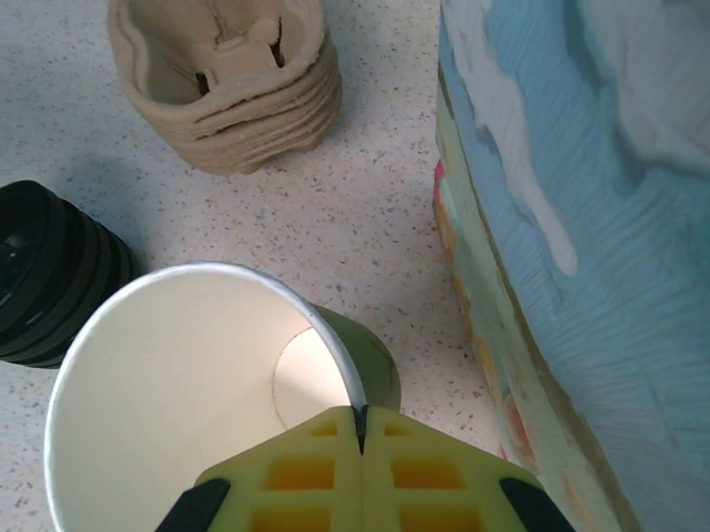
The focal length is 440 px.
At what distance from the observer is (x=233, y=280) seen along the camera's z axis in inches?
4.48

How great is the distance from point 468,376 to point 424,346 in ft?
0.094

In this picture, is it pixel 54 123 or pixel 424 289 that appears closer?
pixel 424 289

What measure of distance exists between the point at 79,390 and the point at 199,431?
47mm

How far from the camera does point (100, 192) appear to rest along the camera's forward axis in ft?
0.993

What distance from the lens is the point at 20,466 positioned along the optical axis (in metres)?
0.254

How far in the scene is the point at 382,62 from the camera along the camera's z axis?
30.3 cm

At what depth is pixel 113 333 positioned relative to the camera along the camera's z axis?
11.8 cm

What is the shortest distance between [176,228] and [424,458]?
259 mm

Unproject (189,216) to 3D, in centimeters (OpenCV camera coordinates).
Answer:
(-11.1, -3.6, 28.8)

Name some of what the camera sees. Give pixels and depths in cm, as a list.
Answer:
- paper cup (166, 377): 14.1 cm

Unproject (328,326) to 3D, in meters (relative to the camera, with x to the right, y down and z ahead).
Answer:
(-0.006, 0.012, 0.095)

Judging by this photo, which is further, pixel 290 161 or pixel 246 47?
pixel 290 161

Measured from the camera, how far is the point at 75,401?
0.379ft

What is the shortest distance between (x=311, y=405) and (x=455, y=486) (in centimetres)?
13.3

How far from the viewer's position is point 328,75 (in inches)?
8.58

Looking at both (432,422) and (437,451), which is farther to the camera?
(432,422)

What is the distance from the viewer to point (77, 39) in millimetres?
348
